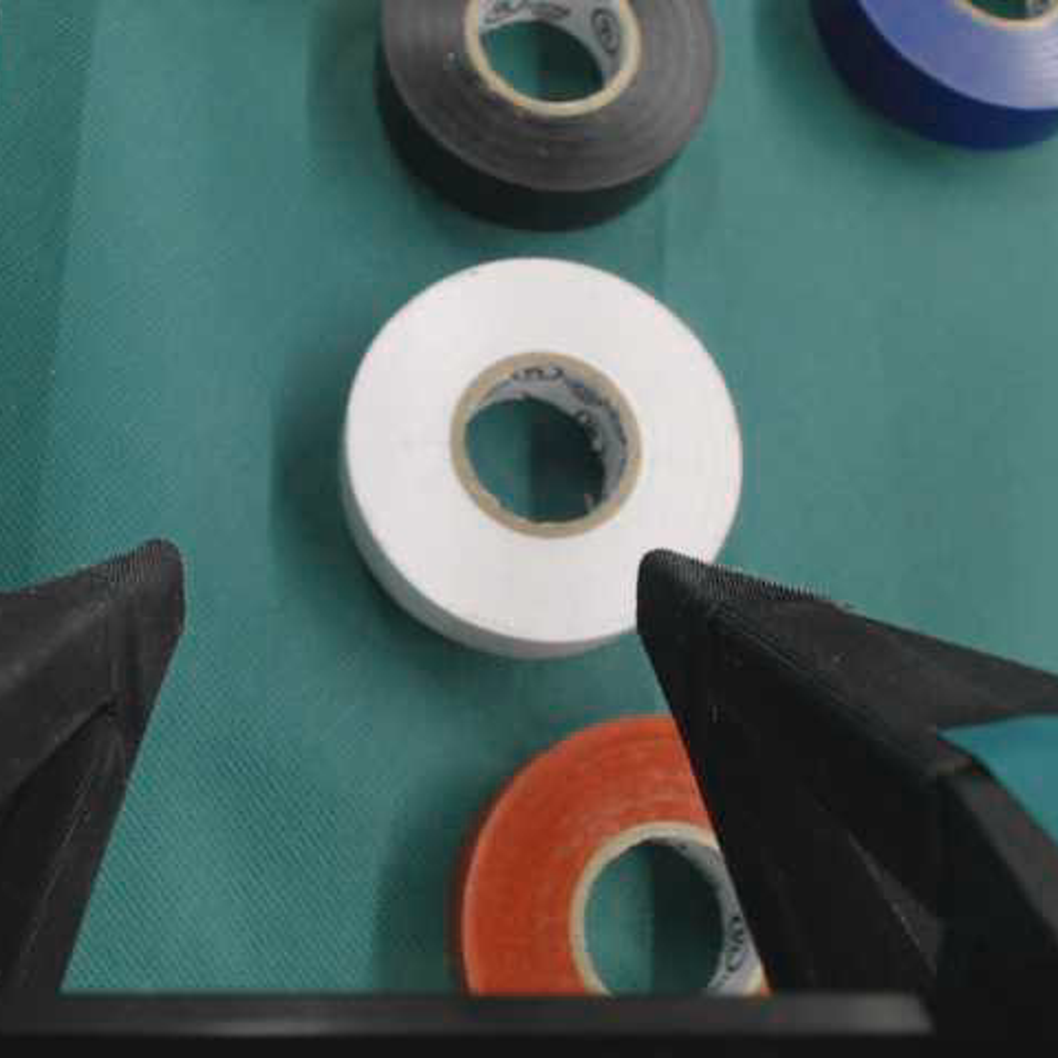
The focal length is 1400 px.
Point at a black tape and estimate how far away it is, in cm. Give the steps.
Location: (519, 166)
Opposite edges: (384, 114), (704, 114)
Apparent size = 704 - 384 = 320 px
Actual size ≈ 6.6 cm
Distance = focal length · actual size / apparent size = 1400 · 6.6 / 320 = 28.9 cm
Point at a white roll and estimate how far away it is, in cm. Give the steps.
Location: (567, 336)
Opposite edges: (384, 587), (682, 321)
Apparent size = √((682 - 384)² + (587 - 321)²) = 399 px
Actual size ≈ 7.9 cm
Distance = focal length · actual size / apparent size = 1400 · 7.9 / 399 = 27.7 cm
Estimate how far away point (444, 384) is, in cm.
26.6
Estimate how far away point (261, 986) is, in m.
0.249
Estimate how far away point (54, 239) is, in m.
0.281
